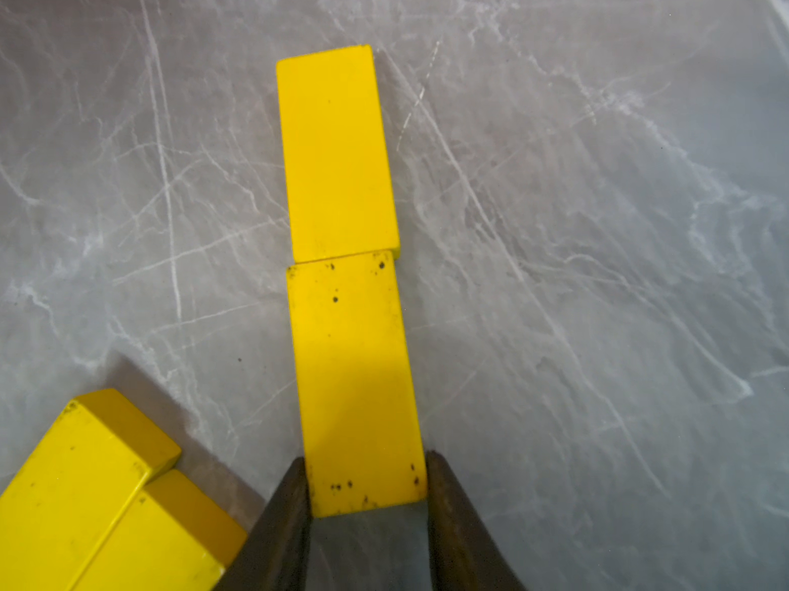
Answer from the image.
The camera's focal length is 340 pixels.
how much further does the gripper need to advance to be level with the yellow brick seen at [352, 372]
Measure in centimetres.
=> 1.0 centimetres.
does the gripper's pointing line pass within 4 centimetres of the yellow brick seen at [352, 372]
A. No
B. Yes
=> B
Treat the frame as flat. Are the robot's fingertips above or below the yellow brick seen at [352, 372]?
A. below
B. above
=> A
